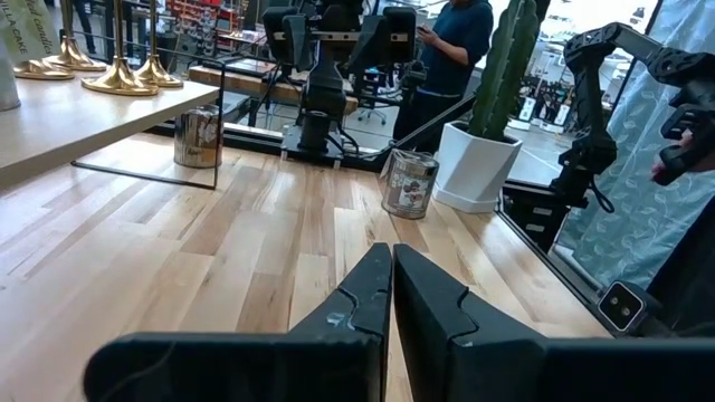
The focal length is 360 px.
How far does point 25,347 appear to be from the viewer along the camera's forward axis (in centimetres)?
25.6

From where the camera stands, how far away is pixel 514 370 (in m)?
0.04

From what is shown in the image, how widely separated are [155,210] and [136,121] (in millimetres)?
192

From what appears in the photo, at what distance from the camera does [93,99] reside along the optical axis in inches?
12.69

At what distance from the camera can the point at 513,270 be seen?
19.89 inches

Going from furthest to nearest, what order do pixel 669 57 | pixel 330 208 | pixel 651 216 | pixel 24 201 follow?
pixel 651 216, pixel 669 57, pixel 330 208, pixel 24 201

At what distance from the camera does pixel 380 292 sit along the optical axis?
0.07 meters

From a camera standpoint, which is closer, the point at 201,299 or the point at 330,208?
the point at 201,299

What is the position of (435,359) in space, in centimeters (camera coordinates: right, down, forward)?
(1.4, 2.9, 6.7)

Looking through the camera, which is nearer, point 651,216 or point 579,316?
point 579,316

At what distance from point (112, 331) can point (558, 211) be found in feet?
2.87

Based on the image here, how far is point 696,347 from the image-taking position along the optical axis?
34 mm

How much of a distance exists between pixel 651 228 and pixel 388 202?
2.12 meters

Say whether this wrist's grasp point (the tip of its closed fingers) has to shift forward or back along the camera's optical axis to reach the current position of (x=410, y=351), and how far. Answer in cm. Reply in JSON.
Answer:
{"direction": "back", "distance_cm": 2.4}

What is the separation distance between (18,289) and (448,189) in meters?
0.59

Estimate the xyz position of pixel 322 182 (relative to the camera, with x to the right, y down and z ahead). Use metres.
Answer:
(-0.069, -0.041, 0.669)

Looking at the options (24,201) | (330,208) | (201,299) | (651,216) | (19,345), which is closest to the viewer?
(19,345)

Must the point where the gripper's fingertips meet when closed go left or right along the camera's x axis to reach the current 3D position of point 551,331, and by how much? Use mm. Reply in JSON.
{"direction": "right", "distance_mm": 201}

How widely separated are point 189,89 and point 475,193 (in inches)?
19.37

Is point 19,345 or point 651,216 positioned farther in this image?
point 651,216

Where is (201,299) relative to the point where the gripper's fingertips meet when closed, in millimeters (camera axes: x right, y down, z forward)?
(-157, 69, 225)

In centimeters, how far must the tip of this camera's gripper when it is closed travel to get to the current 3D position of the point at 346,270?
32.3

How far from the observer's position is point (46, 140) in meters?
0.22

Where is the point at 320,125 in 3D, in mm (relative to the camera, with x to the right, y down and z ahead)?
(-81, -161, 738)

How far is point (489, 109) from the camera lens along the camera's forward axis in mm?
631

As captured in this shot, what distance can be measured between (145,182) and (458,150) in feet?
1.66

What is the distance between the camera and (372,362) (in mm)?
41
